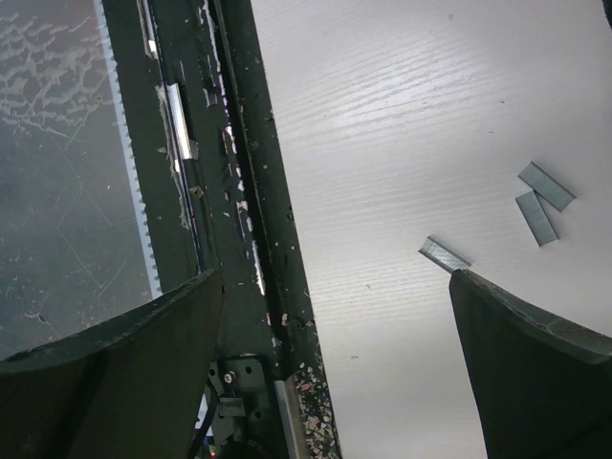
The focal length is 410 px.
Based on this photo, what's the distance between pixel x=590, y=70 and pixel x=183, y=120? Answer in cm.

31.9

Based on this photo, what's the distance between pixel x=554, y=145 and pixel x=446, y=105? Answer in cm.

7.6

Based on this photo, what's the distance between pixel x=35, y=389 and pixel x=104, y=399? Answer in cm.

1.8

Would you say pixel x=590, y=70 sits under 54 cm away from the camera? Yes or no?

Yes.

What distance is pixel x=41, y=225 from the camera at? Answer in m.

0.476

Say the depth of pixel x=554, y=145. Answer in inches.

10.0

